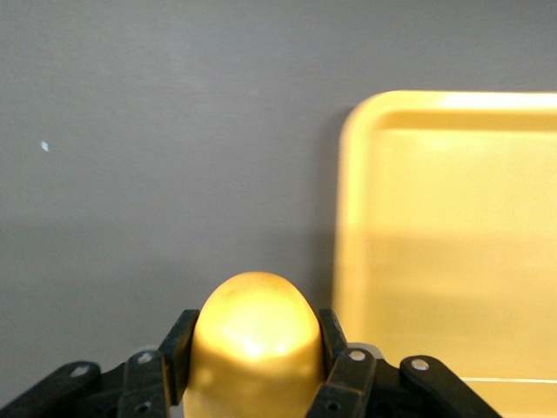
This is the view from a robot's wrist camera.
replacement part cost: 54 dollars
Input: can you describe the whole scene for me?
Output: a black gripper has its two fingers on either side of a smooth, shiny yellow object with a rounded end. to the right there's part of a yellow tray with a raised rim and rounded corners. everything is over a plain grey surface with a tiny pale speck on the left.
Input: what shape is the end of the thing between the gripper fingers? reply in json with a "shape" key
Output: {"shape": "rounded dome"}
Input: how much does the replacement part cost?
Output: it costs 54 dollars.
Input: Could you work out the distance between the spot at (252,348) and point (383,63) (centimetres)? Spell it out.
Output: Twenty-three centimetres
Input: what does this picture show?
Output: a black gripper with a smooth yellow rounded object between its fingers, next to a yellow tray on a grey surface.
